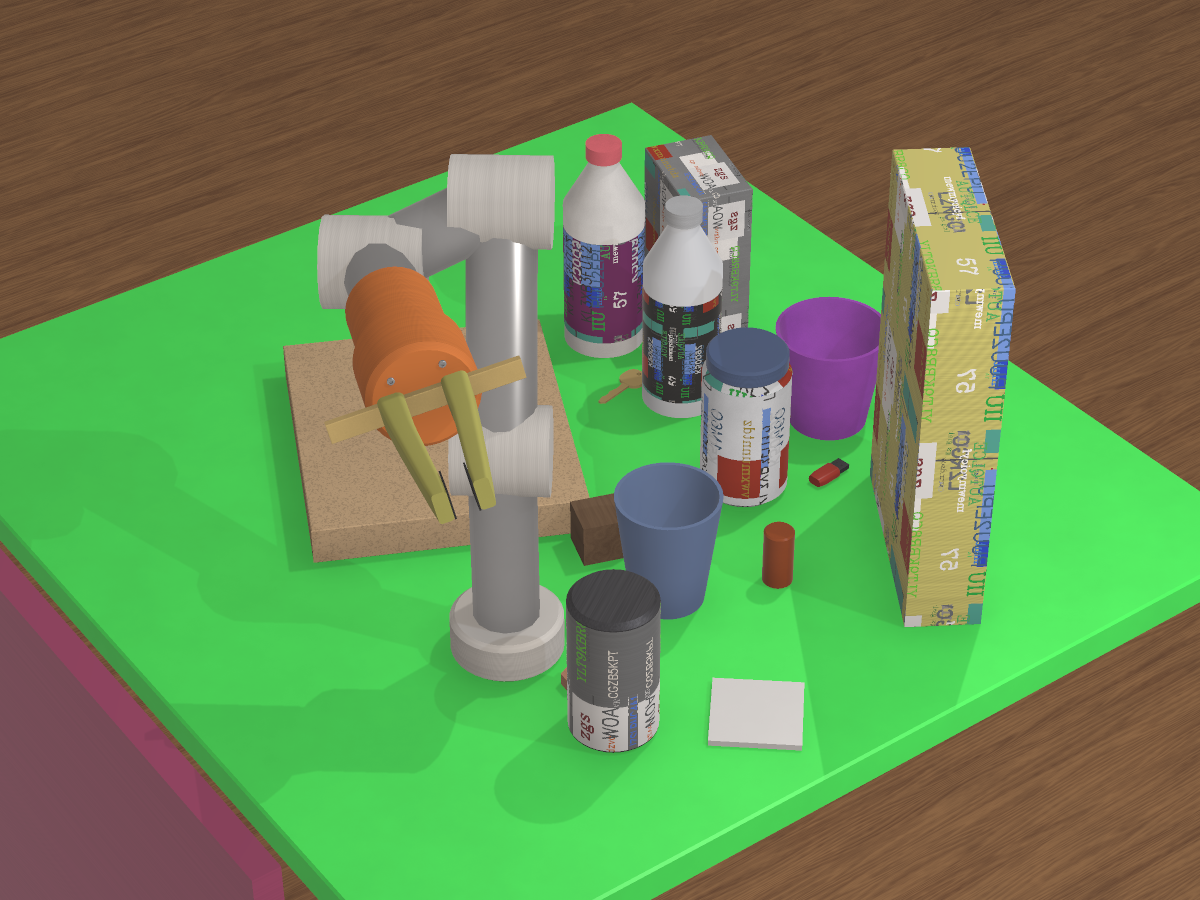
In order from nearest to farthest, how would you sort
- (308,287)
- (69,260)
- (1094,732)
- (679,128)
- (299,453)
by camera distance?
(299,453) → (308,287) → (1094,732) → (69,260) → (679,128)

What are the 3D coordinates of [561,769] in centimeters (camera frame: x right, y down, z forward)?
(-2.7, 22.6, 198.5)

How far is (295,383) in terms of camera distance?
2.30 meters

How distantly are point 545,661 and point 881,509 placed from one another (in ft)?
1.04

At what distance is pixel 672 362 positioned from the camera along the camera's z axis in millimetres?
2284

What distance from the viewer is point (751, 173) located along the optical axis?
4382 mm

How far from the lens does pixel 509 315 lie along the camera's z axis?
6.319ft

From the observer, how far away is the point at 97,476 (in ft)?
7.40

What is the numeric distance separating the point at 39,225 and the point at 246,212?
0.31m

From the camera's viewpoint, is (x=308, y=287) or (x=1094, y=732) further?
(x=1094, y=732)

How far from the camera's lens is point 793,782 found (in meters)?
1.97

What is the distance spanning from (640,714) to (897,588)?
0.26m

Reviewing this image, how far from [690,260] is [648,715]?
0.42 metres

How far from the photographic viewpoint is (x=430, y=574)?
215.7 cm

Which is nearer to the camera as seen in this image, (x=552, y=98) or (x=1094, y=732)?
(x=1094, y=732)

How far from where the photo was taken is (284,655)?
2083mm

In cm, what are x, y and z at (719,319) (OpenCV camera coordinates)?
(9.7, -10.6, 228.2)
